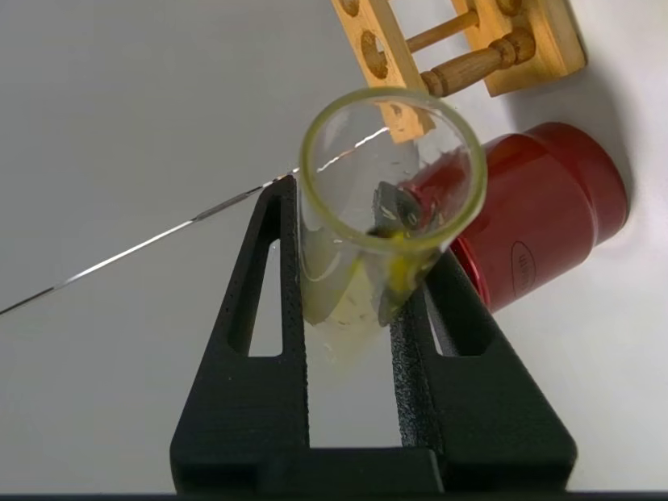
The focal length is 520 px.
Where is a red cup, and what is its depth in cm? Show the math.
Position in the image: (556, 205)
Edge pixels: (495, 140), (568, 269)
Size in the image = √((568 - 495)² + (269 - 140)²) = 148 px
True size ≈ 7.3 cm
Depth = focal length × true size / size in the image = 520 × 7.3 / 148 = 25.6 cm
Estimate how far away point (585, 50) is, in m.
0.236
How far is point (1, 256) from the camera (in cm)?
41.9
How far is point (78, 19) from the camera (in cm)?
41.0
